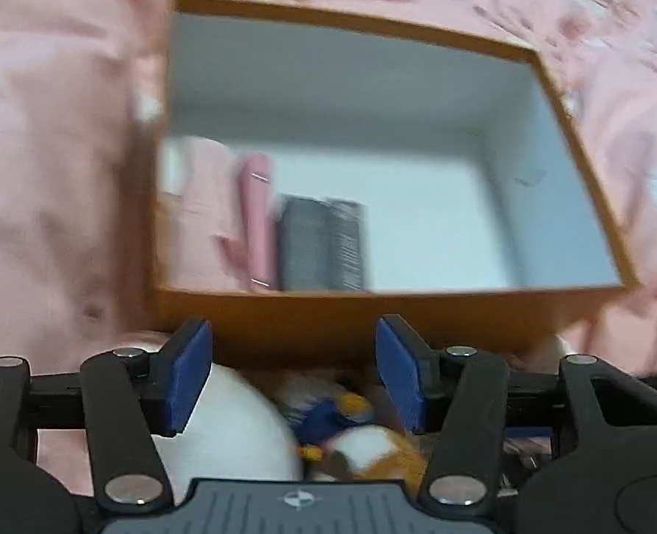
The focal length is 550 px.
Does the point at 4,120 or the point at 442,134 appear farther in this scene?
the point at 442,134

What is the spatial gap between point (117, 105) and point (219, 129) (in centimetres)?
10.5

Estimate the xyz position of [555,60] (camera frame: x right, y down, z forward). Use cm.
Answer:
(27.8, -24.1, 59.3)

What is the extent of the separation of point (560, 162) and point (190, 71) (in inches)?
11.50

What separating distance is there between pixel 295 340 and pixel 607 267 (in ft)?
0.734

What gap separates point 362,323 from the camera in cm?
29.0

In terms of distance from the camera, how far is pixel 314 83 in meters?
0.416

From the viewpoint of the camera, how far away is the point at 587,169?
37.0 cm

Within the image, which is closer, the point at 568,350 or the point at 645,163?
the point at 568,350

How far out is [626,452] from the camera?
0.218 ft

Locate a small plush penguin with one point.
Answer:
[353, 443]

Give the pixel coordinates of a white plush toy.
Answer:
(235, 428)

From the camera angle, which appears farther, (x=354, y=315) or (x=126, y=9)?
(x=126, y=9)

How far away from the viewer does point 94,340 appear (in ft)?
0.982

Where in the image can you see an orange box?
(368, 317)

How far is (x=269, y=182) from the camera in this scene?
0.319 m

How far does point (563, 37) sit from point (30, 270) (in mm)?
755

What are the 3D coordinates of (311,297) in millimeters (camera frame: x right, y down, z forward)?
(-8, 14, 254)

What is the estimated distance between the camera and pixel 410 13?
20.37 inches

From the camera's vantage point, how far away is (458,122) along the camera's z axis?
19.00 inches
